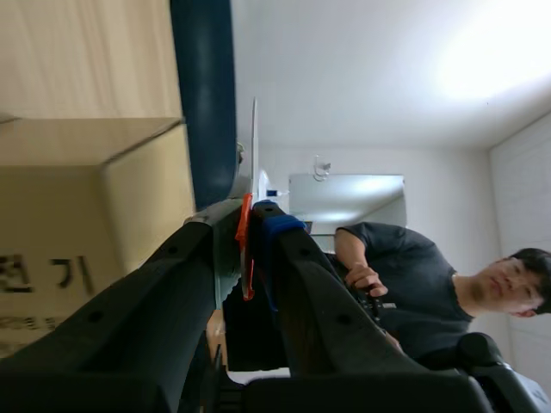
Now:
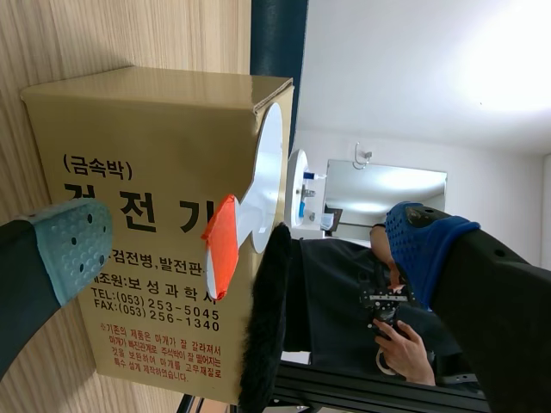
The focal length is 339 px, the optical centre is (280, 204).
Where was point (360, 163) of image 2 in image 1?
[320, 175]
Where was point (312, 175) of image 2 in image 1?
[275, 193]
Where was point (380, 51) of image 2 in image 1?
[324, 66]
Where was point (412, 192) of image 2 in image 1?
[375, 197]
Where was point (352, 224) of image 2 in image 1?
[323, 235]
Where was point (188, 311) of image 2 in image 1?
hidden
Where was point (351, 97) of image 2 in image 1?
[304, 113]
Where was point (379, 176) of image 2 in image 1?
[340, 186]
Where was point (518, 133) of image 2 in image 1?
[463, 131]
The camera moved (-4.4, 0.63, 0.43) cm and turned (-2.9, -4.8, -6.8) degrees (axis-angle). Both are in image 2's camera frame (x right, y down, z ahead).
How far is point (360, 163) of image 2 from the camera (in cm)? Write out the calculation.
Same point in image 1: (320, 175)
Lens distortion: small
With the camera's turn undone = (320, 175) rotated by (2.9, 4.8, 6.8) degrees = (354, 164)
Shift in x = 354 − 360 = -6 px, too small to triangulate
Depth ≈ 295.5 cm
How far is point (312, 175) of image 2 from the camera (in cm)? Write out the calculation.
Same point in image 1: (275, 193)
Lens distortion: small
With the camera's turn undone = (275, 193) rotated by (2.9, 4.8, 6.8) degrees = (306, 177)
Shift in x = 306 − 312 = -6 px, too small to triangulate
Depth ≈ 290.2 cm
